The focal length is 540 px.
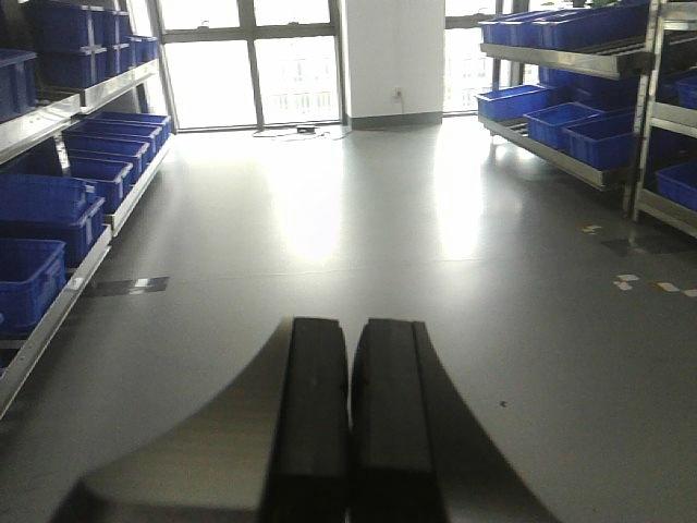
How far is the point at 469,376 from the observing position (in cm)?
159.1

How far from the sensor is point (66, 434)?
147.8 centimetres

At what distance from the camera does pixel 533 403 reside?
1481 millimetres

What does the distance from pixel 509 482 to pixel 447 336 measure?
1781mm

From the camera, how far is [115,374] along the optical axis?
172.2 cm

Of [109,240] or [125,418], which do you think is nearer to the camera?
[125,418]

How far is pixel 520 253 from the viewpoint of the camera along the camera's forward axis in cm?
238.6

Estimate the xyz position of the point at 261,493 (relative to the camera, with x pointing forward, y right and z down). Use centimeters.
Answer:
(6.6, -0.9, 3.1)

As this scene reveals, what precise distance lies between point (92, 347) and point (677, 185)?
232.5 centimetres

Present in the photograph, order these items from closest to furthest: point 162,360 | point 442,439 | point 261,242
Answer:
point 442,439 < point 162,360 < point 261,242

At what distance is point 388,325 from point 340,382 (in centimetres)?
2.0

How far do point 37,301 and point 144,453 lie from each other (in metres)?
1.741

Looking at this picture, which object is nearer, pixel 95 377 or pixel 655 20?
pixel 95 377

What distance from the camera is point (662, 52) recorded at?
208.9 centimetres

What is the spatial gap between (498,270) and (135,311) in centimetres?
146.7

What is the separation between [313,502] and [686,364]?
1.873 metres

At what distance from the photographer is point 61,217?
6.344ft

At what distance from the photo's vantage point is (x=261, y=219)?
301.7 centimetres

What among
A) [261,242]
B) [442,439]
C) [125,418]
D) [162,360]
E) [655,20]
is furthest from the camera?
[261,242]

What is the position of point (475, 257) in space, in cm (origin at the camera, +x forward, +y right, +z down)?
(237.8, 61.6, 8.9)

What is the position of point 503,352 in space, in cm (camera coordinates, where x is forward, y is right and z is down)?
(170.6, 53.0, 36.3)

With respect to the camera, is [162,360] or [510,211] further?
[510,211]

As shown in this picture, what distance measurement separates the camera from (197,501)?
0.062 m
